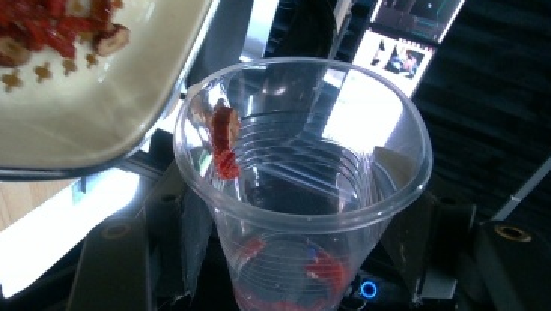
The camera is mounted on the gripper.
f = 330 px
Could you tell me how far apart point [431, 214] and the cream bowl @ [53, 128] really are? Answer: 11.6 cm
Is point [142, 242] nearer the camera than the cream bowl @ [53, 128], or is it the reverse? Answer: Point [142, 242]
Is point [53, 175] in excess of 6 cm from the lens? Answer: Yes
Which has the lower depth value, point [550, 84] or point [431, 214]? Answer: Point [431, 214]
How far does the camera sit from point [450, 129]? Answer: 239.4 cm
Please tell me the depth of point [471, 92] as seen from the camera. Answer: 223.4 cm
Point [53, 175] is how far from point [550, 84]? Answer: 276.8 cm
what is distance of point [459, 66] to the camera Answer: 215.2 cm
